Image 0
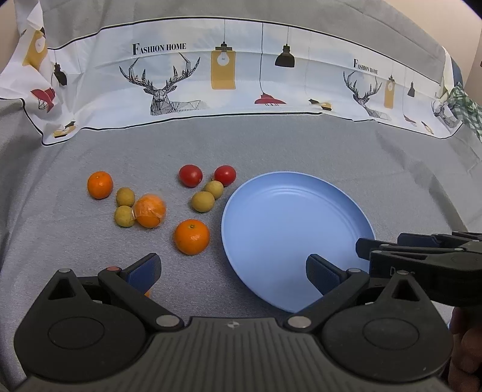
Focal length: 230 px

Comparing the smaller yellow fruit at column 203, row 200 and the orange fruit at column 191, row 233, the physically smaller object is the smaller yellow fruit.
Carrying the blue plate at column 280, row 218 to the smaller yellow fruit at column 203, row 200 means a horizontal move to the left in the frame.
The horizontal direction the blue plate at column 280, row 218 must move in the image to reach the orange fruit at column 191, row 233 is left.
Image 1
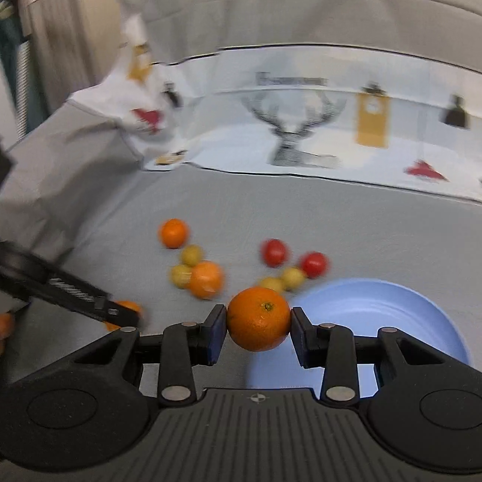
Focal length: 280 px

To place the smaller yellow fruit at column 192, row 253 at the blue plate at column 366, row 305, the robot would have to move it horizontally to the right in the image.
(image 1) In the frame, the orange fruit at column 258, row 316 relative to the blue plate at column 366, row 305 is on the left.
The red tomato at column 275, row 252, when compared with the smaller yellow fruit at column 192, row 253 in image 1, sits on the right.
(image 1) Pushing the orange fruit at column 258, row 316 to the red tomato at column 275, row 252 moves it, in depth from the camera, farther
